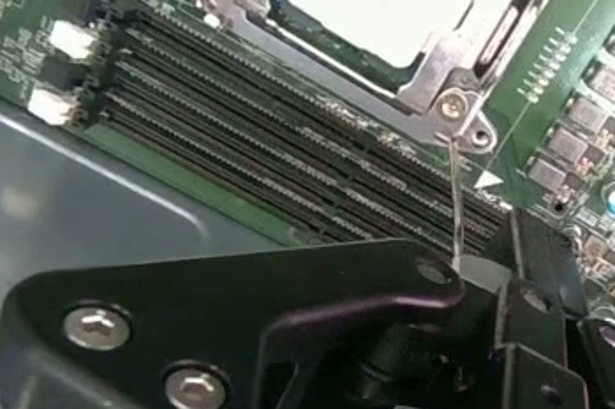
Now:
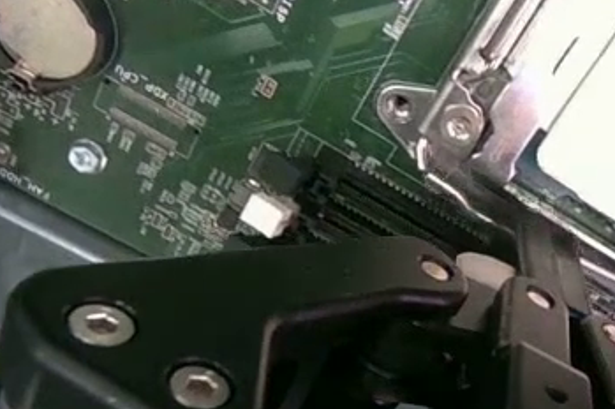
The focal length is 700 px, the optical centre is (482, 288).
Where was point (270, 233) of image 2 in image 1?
[77, 55]
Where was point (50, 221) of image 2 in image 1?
out of view
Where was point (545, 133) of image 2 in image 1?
out of view
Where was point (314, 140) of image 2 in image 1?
out of view
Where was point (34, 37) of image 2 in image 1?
out of view
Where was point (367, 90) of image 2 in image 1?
out of view
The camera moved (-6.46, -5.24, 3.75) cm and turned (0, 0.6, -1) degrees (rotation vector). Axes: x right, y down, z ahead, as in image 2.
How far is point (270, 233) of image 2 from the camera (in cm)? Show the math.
Same point in image 1: (77, 55)
Lens distortion: small
Corrected for the turn = (77, 55) rotated by (0, -0.6, 1) degrees = (71, 46)
Parallax in x = 71 - 270 = -199 px
Pixels from centre = 71 - 482 = -411 px
Depth = (focal length · move right - pixels from centre · move ahead) / parallax = (700 · (-6.46) - (-411) · 3.75) / (-199) = (-4522 - (-1541.25)) / (-199) = -2980.75 / (-199) = 15.0 cm
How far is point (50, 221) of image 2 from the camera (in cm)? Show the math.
Same point in image 1: out of view, so can't triangulate
Estimated depth ≈ 16.0 cm
